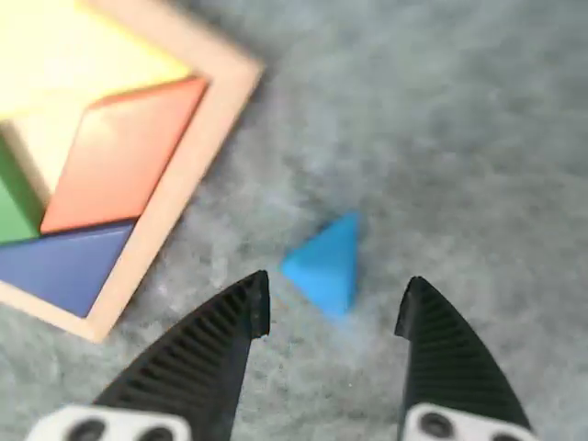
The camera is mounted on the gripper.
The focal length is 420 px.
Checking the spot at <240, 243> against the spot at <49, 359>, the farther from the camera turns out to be the spot at <49, 359>.
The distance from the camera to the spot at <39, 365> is 18.2 centimetres.
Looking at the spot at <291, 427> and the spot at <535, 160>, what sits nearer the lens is the spot at <535, 160>.
